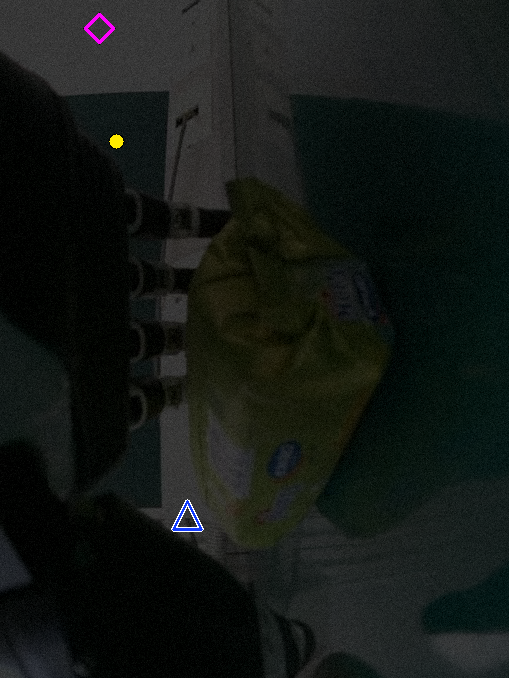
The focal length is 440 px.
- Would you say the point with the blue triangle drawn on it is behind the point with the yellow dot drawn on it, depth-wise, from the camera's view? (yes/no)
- no
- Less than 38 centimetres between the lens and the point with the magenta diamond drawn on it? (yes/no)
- no
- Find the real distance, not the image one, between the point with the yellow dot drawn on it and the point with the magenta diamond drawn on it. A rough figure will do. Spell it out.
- thirty-one centimetres
